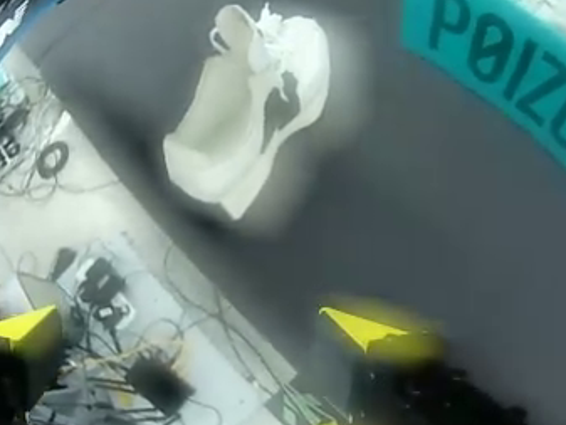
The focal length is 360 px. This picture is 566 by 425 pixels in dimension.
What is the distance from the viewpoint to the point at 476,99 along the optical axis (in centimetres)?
40.7

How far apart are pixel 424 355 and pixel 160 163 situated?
415 millimetres

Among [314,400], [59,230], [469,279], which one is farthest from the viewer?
[59,230]

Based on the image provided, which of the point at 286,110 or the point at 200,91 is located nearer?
the point at 200,91

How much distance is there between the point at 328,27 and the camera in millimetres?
476

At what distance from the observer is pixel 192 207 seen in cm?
40.8

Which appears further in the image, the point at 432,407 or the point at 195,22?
the point at 195,22

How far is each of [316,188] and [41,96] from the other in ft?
6.269

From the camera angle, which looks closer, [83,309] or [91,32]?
[91,32]

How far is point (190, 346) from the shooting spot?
978mm

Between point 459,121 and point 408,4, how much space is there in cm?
15.8

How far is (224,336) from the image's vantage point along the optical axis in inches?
40.79

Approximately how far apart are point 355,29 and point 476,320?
41.2cm

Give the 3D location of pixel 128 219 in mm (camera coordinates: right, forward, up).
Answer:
(-581, 1254, -30)

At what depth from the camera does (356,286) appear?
1.171 feet

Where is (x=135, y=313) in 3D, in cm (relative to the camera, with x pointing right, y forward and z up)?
(-44.5, 100.6, -32.3)

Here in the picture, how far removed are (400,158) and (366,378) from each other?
0.350 meters

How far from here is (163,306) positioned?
1020 millimetres

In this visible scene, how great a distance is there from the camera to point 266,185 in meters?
0.406

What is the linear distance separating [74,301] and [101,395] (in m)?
0.339

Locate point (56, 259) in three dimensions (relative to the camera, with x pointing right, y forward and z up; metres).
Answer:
(-0.903, 1.218, -0.210)

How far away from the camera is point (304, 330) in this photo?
349 mm

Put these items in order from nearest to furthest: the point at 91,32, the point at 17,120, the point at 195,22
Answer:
the point at 195,22 → the point at 91,32 → the point at 17,120
